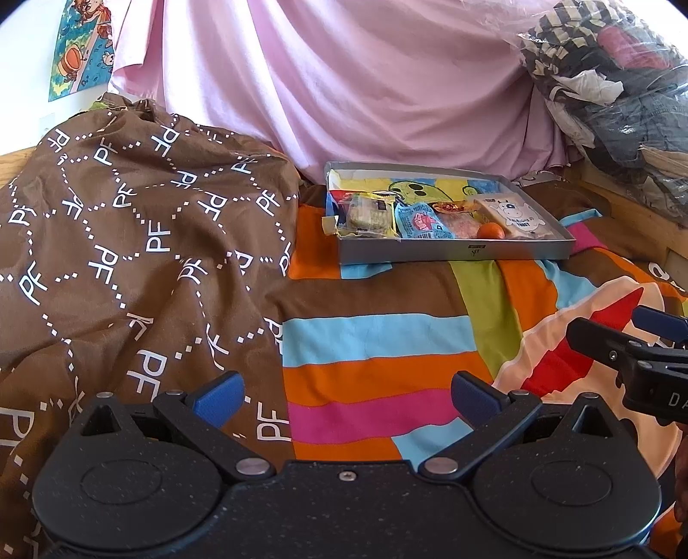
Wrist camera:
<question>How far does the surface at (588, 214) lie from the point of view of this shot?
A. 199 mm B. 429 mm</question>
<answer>B. 429 mm</answer>
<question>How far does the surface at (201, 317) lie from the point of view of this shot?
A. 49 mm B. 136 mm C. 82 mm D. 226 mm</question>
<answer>D. 226 mm</answer>
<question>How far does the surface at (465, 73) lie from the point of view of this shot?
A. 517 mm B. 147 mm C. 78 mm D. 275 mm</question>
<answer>A. 517 mm</answer>
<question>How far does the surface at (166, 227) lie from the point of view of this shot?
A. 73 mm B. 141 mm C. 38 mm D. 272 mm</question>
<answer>D. 272 mm</answer>
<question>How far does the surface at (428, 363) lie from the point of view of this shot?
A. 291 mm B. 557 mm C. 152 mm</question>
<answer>A. 291 mm</answer>
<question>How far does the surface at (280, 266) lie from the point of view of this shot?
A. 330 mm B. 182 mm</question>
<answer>A. 330 mm</answer>
